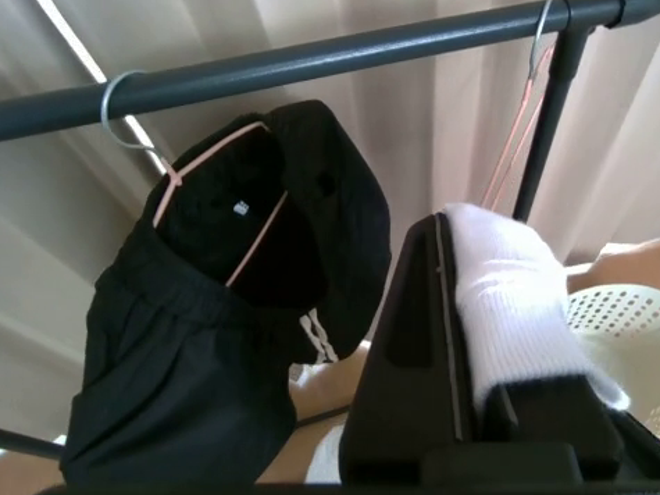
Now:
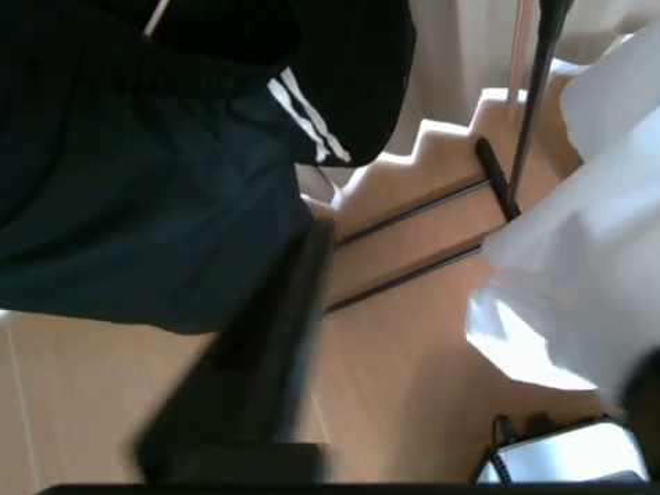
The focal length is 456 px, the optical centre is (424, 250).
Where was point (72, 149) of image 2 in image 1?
[169, 366]
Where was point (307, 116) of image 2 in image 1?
[317, 334]
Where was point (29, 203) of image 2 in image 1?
[132, 404]
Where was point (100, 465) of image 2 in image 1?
out of view
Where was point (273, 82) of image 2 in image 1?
[303, 317]
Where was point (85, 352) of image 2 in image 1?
out of view
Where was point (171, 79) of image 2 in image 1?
[241, 319]
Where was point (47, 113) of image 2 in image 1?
[165, 344]
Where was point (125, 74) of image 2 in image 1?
[215, 317]
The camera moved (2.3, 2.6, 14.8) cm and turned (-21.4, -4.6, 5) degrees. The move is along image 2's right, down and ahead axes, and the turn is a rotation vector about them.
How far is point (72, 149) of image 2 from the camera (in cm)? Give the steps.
Match in image 1: (169, 366)
Lens distortion: too large to triangulate
Depth: about 25.6 cm
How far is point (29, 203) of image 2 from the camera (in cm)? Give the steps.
Match in image 1: (132, 404)
Lens distortion: too large to triangulate
Depth: about 24.6 cm
